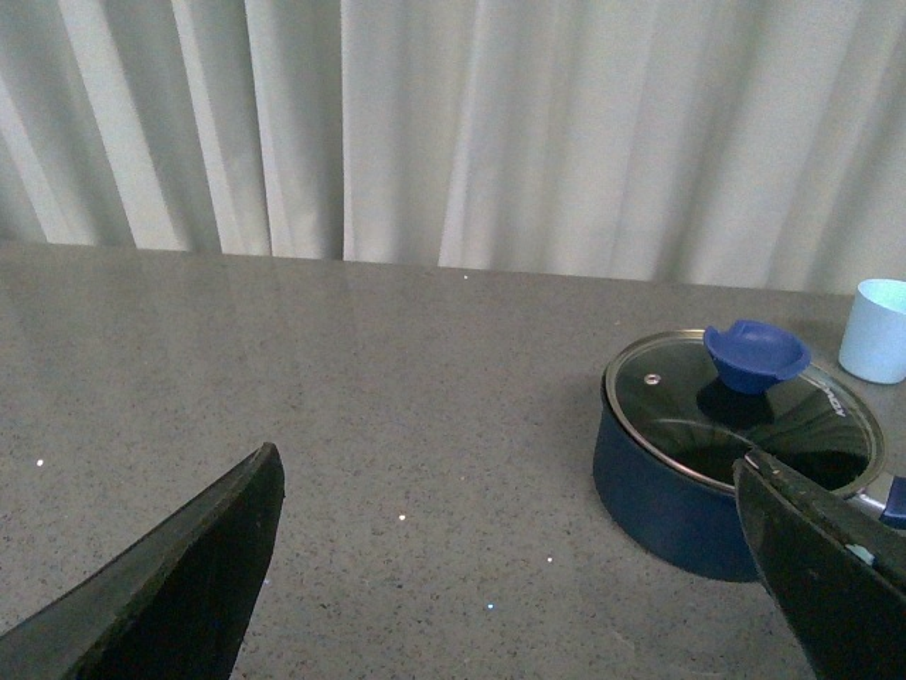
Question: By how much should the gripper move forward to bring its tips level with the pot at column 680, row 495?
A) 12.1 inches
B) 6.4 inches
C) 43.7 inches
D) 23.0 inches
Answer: B

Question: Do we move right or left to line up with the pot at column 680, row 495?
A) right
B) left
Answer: A

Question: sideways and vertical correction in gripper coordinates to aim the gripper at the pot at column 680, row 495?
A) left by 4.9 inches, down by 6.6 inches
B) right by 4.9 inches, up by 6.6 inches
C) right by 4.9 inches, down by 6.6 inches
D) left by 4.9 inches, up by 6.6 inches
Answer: C

